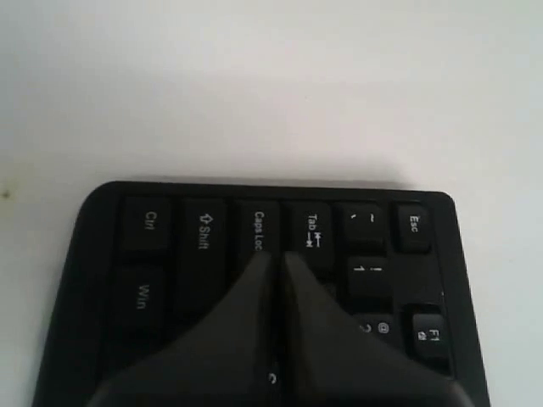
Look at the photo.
**Can you tell how far the surface at (444, 210) is from the camera? Answer in centimeters.**
16.2

**Q: distance between the surface at (444, 210) and the keyboard at (162, 225)? Answer in centimeters.**
10.6

**Distance of the keyboard at (162, 225) from the lens? Answer in centimeters.**
14.5

**Find the depth of the surface at (129, 220). Answer in centimeters.**
14.5

**Give the depth of the surface at (133, 114) relative to the camera. Answer in centimeters.**
18.0

**Depth to the surface at (535, 27), please. Answer in centimeters.**
23.1

**What's the distance to the surface at (294, 194) from the camera position? Answer in centimeters.**
15.7

